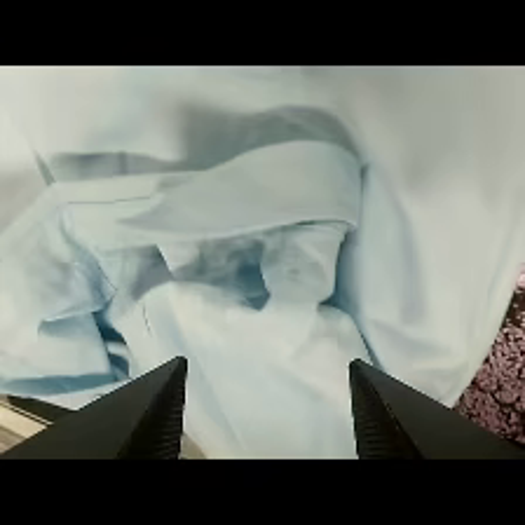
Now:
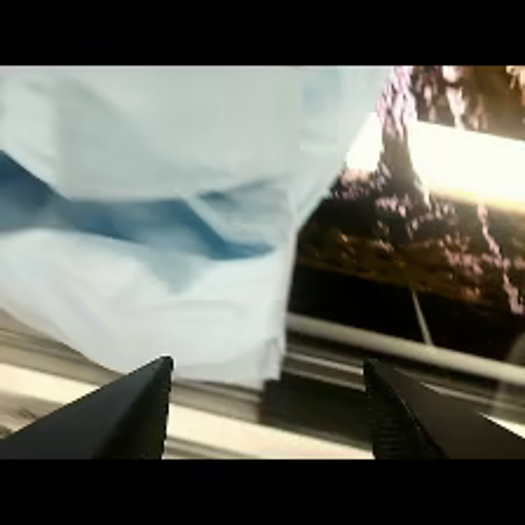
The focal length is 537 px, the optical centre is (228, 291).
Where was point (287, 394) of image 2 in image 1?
out of view
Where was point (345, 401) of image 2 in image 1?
out of view
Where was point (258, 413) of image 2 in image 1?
out of view
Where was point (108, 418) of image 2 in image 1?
on the gripper
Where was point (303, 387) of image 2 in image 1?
out of view
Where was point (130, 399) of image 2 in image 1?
on the gripper
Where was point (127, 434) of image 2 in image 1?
on the gripper
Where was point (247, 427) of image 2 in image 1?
out of view
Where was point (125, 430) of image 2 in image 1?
on the gripper
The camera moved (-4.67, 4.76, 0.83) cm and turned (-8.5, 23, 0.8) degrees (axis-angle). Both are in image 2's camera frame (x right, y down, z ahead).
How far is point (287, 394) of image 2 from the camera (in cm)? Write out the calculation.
Match in image 1: out of view, so can't triangulate
Estimated depth ≈ 37.6 cm
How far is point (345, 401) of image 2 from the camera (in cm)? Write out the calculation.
Match in image 1: out of view, so can't triangulate
Estimated depth ≈ 37.0 cm
